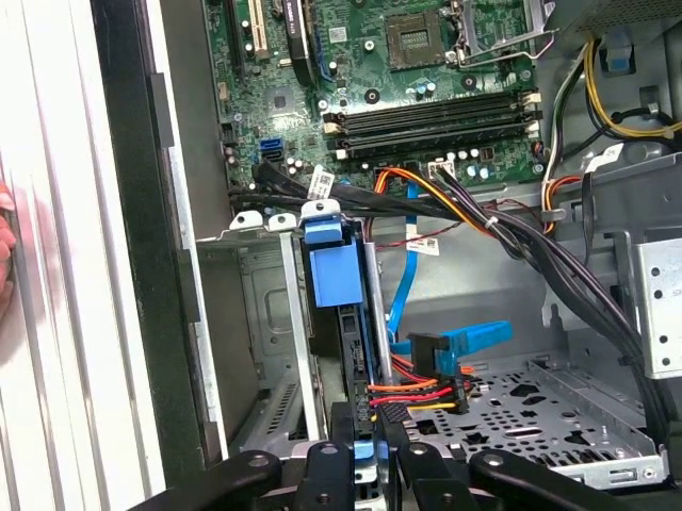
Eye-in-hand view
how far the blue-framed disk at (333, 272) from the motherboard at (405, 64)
21.1cm.

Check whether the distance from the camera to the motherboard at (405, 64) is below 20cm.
No.

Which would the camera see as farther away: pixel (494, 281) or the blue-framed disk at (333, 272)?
Pixel (494, 281).

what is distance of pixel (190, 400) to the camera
17.8cm.

